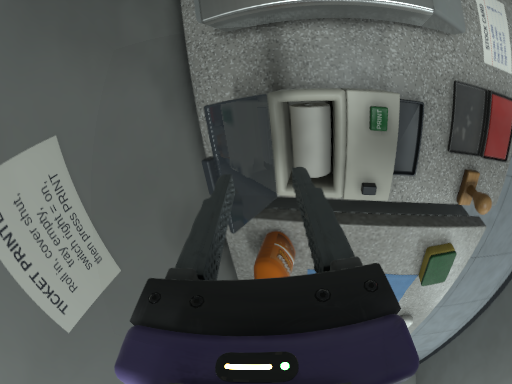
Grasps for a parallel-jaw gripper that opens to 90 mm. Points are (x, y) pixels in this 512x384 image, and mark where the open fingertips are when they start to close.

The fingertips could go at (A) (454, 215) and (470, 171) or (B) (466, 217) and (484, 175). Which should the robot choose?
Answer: B

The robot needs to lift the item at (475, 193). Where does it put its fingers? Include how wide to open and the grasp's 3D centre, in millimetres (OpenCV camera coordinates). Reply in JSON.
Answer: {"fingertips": [[469, 218], [486, 176]], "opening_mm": 75, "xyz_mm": [339, 9, 191]}

